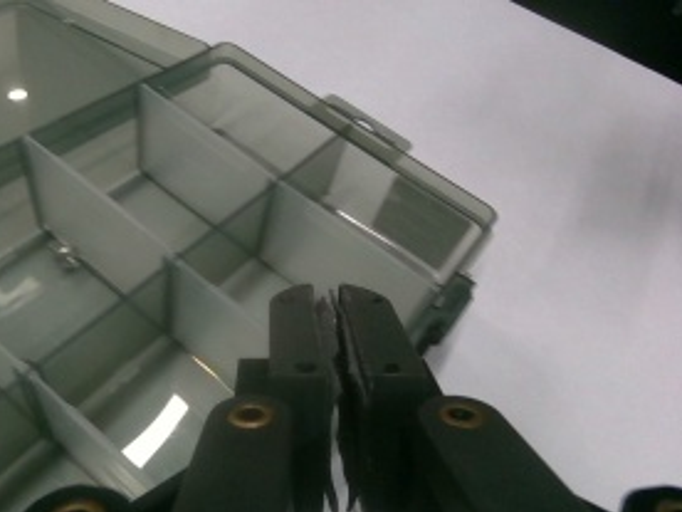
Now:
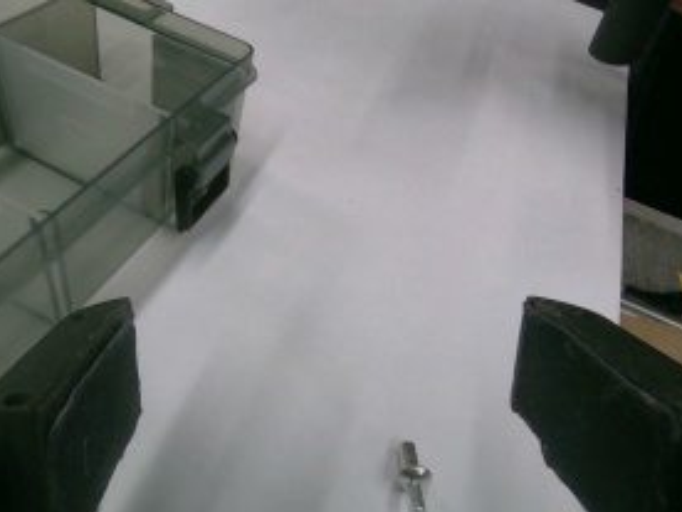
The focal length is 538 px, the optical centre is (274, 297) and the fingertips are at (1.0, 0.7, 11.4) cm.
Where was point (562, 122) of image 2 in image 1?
out of view
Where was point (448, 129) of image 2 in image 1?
[629, 268]
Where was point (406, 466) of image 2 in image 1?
out of view
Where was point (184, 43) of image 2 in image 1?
[425, 190]
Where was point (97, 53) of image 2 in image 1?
[333, 174]
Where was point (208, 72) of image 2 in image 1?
[443, 220]
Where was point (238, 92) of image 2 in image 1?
[479, 253]
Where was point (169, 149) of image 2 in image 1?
[427, 313]
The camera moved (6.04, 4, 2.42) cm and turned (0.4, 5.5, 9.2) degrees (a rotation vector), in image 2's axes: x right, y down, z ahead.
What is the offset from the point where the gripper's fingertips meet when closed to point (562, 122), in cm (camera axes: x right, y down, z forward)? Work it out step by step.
Match in image 1: out of view, so can't triangulate
Estimated depth ~ 26.2 cm
Right of the camera = (x - centre x) * depth / focal length = (562 - 274) * 26.2 / 538 = 14.0 cm
Down from the camera = (y - centre y) * depth / focal length = (122 - 297) * 26.2 / 538 = -8.5 cm
Offset = (right, down, depth) - fingertips = (14.0, -8.5, 26.2) - (1.0, 0.7, 11.4) = (13.0, -9.2, 14.8) cm
Between the fingers? no
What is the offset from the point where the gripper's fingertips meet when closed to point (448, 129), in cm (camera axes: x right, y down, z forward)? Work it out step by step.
Match in image 1: (629, 268)
Lens distortion: small
With the camera's turn undone = (629, 268) rotated by (-0.4, -5.5, -9.2) degrees = (551, 224)
Shift in x = 551 - 448 = 103 px
Pixels from centre = 551 - 274 = 277 px
Depth = (focal length * move right - pixels from centre * move ahead) / shift = (538 * 6.04 - 277 * 2.42) / 103 = (3249.52 - 670.34) / 103 = 2579.18 / 103 = 25.0 cm
Right of the camera = (x - centre x) * depth / focal length = (448 - 274) * 25.0 / 538 = 8.1 cm
Down from the camera = (y - centre y) * depth / focal length = (129 - 297) * 25.0 / 538 = -7.8 cm
Offset = (right, down, depth) - fingertips = (8.1, -7.8, 25.0) - (1.0, 0.7, 11.4) = (7.1, -8.5, 13.6) cm
Between the fingers? no
